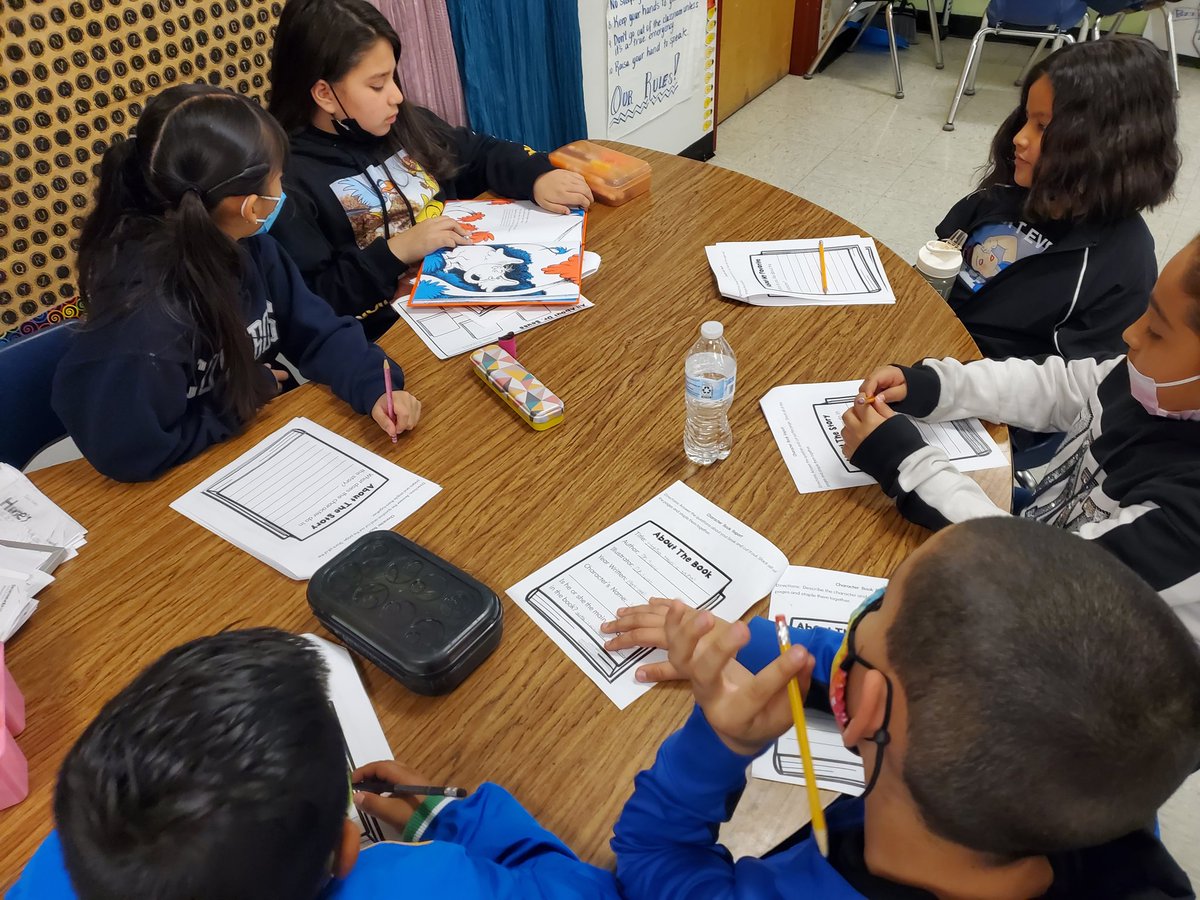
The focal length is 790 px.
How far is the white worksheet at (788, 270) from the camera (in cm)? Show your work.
Endpoints: (713, 274), (883, 267)
Real span ≈ 30.3 cm
Span in pixels = sqrt((883 - 713)^2 + (274 - 267)^2) = 170 px
Distance = focal length * real span / span in pixels = 790 * 30.3 / 170 = 140.8 cm
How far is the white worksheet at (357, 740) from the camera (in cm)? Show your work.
Endpoints: (330, 641), (382, 841)
Real span ≈ 20.9 cm
Span in pixels = sqrt((382 - 330)^2 + (841 - 641)^2) = 207 px
Distance = focal length * real span / span in pixels = 790 * 20.9 / 207 = 79.8 cm
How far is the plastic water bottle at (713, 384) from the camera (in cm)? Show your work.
Endpoints: (710, 320), (710, 464)
Real span ≈ 19.6 cm
Span in pixels = 464 - 320 = 144 px
Distance = focal length * real span / span in pixels = 790 * 19.6 / 144 = 107.5 cm
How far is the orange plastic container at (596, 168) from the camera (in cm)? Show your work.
Endpoints: (548, 155), (648, 189)
Real span ≈ 21.9 cm
Span in pixels = sqrt((648 - 548)^2 + (189 - 155)^2) = 106 px
Distance = focal length * real span / span in pixels = 790 * 21.9 / 106 = 163.2 cm
